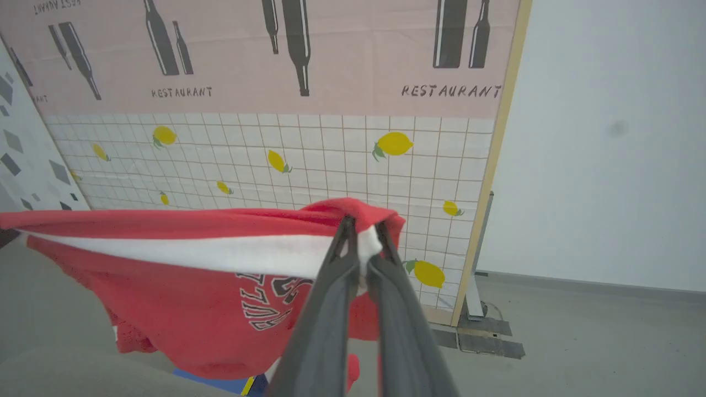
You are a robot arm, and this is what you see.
Is it the case that the spot at pixel column 517, row 178 lies farther from the camera than the spot at pixel column 194, row 15? True or false? -> true
Is it the case that the spot at pixel column 325, row 87 lies farther from the camera than the spot at pixel column 501, row 60? True or false? -> true
Is it the case that the spot at pixel column 384, row 191 lies farther from the camera than the spot at pixel column 107, row 131? True or false? -> false
